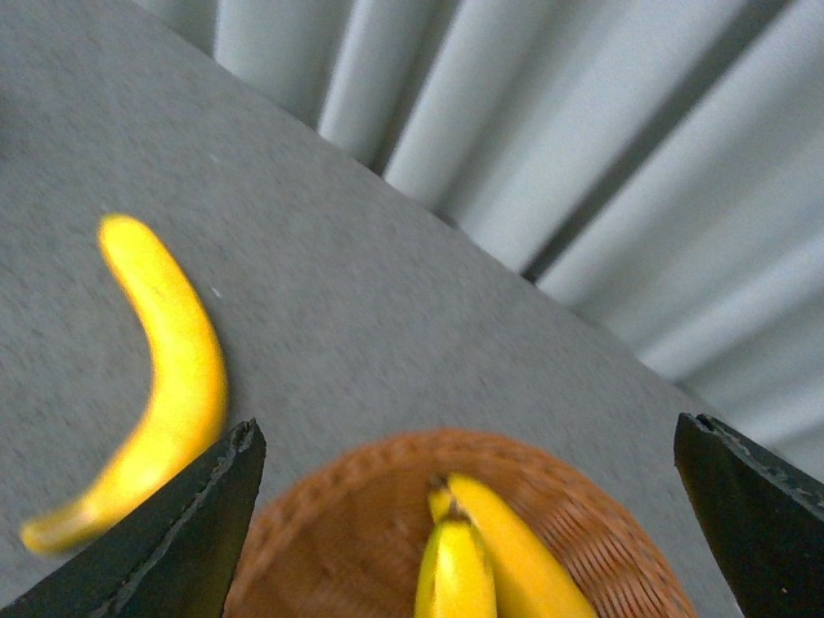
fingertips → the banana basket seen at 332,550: 191 mm.
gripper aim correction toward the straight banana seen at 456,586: Right by 11 mm, then down by 144 mm.
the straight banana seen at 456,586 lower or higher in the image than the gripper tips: Lower.
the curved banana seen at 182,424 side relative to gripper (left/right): Left.
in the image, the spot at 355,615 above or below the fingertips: Below.
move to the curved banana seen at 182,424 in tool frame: Left by 123 mm, then down by 104 mm, then forward by 116 mm.
